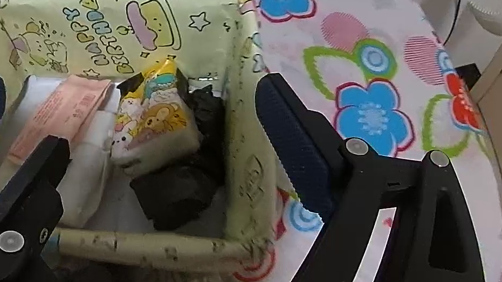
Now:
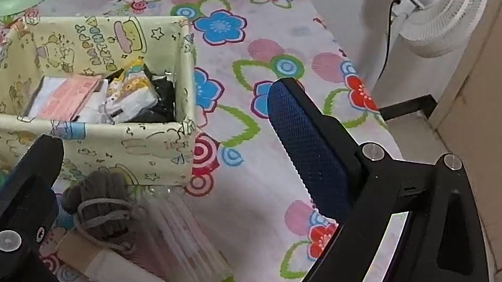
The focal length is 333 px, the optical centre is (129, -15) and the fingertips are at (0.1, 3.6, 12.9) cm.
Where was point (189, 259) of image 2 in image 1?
out of view
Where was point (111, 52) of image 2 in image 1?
[124, 48]
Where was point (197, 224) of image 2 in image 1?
out of view
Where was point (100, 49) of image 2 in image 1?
[105, 44]
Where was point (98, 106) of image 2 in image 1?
[103, 140]
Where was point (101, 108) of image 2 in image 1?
[107, 144]
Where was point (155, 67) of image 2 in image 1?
[193, 70]
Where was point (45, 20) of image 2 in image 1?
[17, 0]
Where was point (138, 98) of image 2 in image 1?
[166, 146]
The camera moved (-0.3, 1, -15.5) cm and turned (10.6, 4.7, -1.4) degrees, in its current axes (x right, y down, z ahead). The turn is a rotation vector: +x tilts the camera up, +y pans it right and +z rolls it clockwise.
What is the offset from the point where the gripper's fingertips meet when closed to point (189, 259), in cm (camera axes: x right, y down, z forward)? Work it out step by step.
Match in image 1: out of view, so can't triangulate
Depth by eye ≈ 18.8 cm
Right of the camera ≈ 4.6 cm
Down from the camera ≈ 21.1 cm
Offset = (right, down, depth) − fingertips = (4.6, 21.1, 18.8) − (0.1, 3.6, 12.9) = (4.5, 17.5, 5.9) cm
If I closed now, would that point be between the fingertips? no
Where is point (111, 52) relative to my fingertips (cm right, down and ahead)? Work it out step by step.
Match in image 1: (124, 48)
Lens distortion: small
With the camera's turn undone = (124, 48) rotated by (-10.6, -4.7, 1.4) degrees = (93, 115)
Shift in y = 115 − 52 = 63 px
Pixels from centre = 115 − (-15) = 130 px
Depth = (focal length × move down − pixels from centre × move ahead) / shift = (333 × 1 − 130 × (-15.5)) / 63 = (333 − (-2015)) / 63 = 2348 / 63 = 37.3 cm
Right of the camera ≈ -2.0 cm
Down from the camera ≈ 7.7 cm
Offset = (right, down, depth) − fingertips = (-2.0, 7.7, 37.3) − (0.1, 3.6, 12.9) = (-2.1, 4.1, 24.4) cm
If I closed now, would that point be between the fingertips? no
